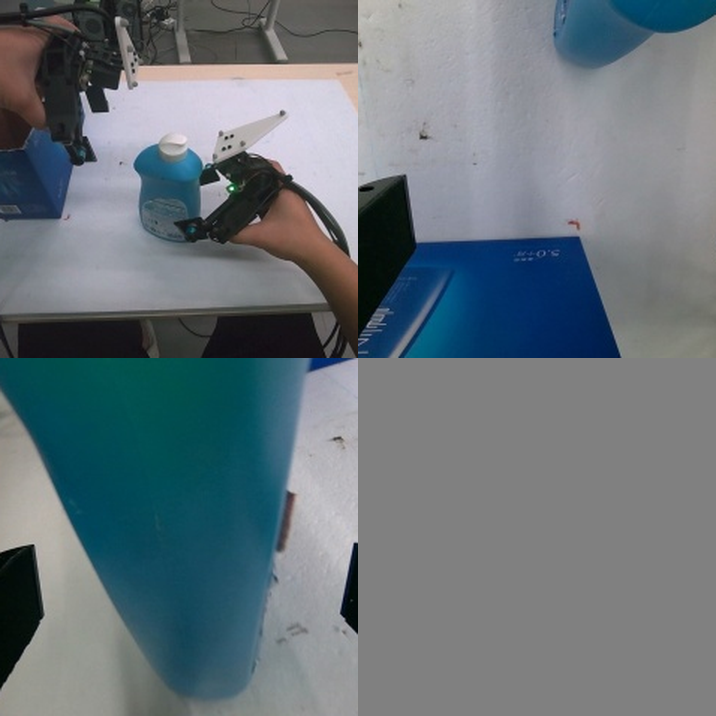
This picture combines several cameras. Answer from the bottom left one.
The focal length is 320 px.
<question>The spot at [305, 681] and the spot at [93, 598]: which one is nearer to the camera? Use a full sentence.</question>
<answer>Checking the spot at [305, 681] against the spot at [93, 598], the one with less depth is the spot at [305, 681].</answer>
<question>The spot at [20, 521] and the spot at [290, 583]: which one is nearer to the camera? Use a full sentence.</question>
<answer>Checking the spot at [20, 521] against the spot at [290, 583], the one with less depth is the spot at [290, 583].</answer>
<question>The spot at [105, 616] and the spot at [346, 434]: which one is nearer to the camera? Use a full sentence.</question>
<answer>Checking the spot at [105, 616] against the spot at [346, 434], the one with less depth is the spot at [105, 616].</answer>
